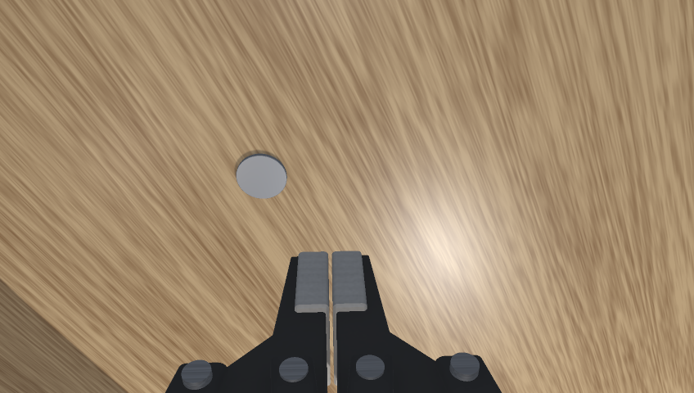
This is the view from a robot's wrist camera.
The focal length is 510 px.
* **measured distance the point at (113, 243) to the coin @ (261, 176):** 8.3 centimetres
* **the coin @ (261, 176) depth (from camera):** 22.4 centimetres
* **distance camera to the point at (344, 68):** 20.0 centimetres
